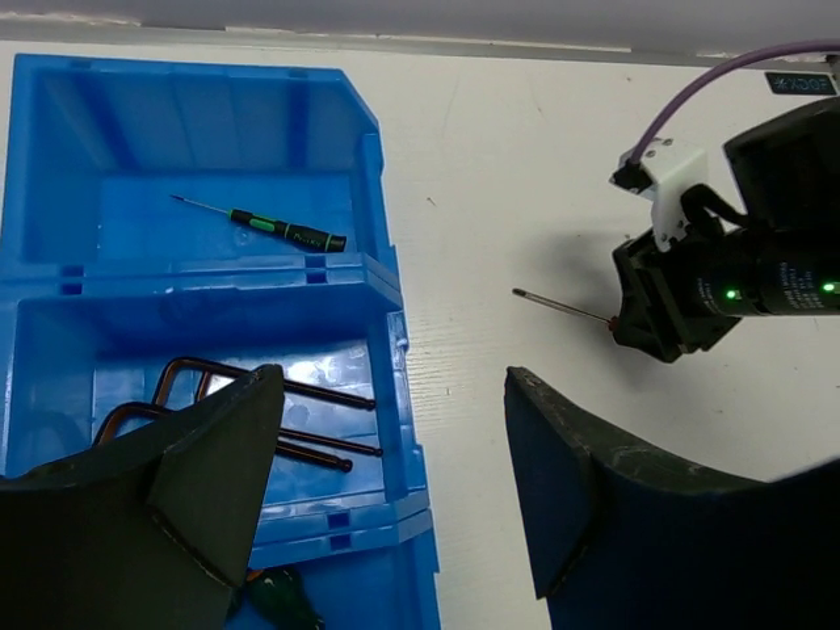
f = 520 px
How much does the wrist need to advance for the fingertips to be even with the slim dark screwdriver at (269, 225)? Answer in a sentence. The approach depth from the fingertips to the slim dark screwdriver at (269, 225) is about 24.9 centimetres.
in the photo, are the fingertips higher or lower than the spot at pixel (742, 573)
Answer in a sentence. The fingertips are higher in the photo.
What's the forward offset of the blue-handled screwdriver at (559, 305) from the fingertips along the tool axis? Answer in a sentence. The along-axis distance from the fingertips to the blue-handled screwdriver at (559, 305) works out to 23.1 centimetres.
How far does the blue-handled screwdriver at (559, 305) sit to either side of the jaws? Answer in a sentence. Seen from the wrist camera, the blue-handled screwdriver at (559, 305) is offset from the fingertips by 14.2 centimetres to the right.
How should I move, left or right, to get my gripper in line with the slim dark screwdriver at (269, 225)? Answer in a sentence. To reach the slim dark screwdriver at (269, 225), the hand has to go left.
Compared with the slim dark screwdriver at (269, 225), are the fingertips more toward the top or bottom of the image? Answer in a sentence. The fingertips are nearer the bottom of the image than the slim dark screwdriver at (269, 225).
